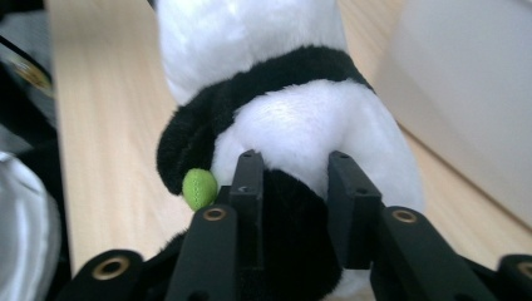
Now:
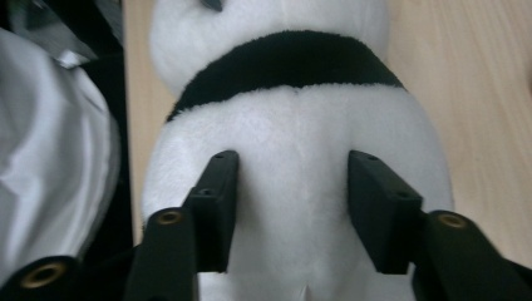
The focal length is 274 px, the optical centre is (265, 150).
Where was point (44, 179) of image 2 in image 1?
out of view
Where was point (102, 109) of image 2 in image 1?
[38, 190]
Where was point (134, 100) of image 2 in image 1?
[70, 170]
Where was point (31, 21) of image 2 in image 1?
out of view
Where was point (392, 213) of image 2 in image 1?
on the gripper
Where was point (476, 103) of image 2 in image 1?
hidden
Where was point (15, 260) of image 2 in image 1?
out of view
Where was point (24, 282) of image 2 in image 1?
on the gripper
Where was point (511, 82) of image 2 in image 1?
hidden
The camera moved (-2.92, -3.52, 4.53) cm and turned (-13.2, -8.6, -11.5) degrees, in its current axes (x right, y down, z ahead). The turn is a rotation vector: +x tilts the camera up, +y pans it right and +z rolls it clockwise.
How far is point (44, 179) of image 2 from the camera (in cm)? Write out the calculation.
Same point in image 1: out of view, so can't triangulate
Depth by eye ≈ 25.9 cm
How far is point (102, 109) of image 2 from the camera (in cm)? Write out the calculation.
Same point in image 1: (38, 190)
Lens distortion: small
Without the rotation = (38, 190) rotated by (13.2, 8.6, 11.5) degrees = (101, 88)
Parallax in y = 88 − 109 = -21 px
Pixels from centre = 88 − 150 = -62 px
Depth = (focal length × move down − pixels from centre × move ahead) / parallax = (274 × (-3.52) − (-62) × 4.53) / (-21) = (-964.48 − (-280.86)) / (-21) = -683.62 / (-21) = 32.6 cm
